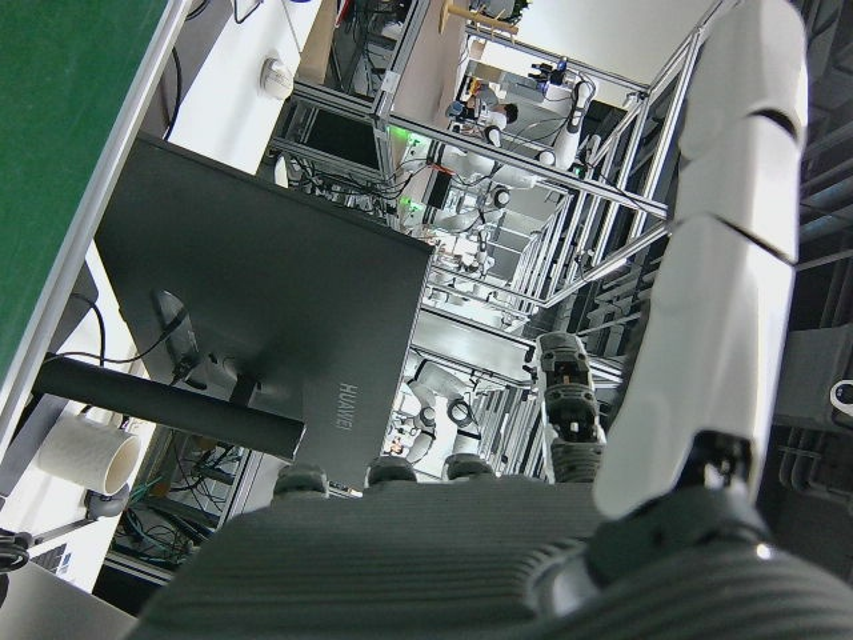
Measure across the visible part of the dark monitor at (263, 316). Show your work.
Real size ≈ 30.9 cm
Edges: (102, 258), (402, 366)
Size in pixels = √((402 - 102)² + (366 - 258)²) = 319 px
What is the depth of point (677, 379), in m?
0.07
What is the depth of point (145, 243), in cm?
55.8
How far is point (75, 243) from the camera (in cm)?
25.2
